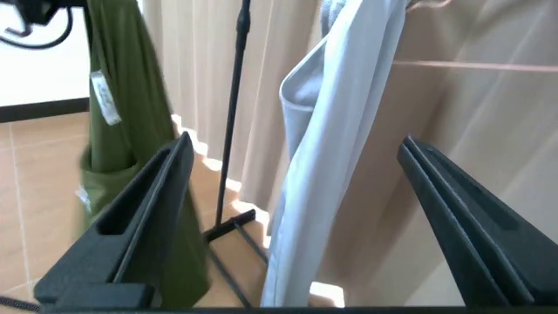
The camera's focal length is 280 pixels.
the spot at (208, 129) range from camera (millimeters): 1245
the spot at (469, 30) z-depth (millimeters): 491
farther target (the spot at (446, 98), the spot at (207, 168)): spot at (207, 168)
farther-by the spot at (62, 173) vs the spot at (471, 82) (millimeters): 716
the spot at (210, 97) depth value (millimeters): 1140
dist the spot at (471, 82) to the spot at (469, 30) (millimeters): 91
Euclidean distance the spot at (210, 97) to the spot at (62, 173) (millimeters): 751
d(the spot at (207, 168), the spot at (446, 98)) (millimeters): 1059
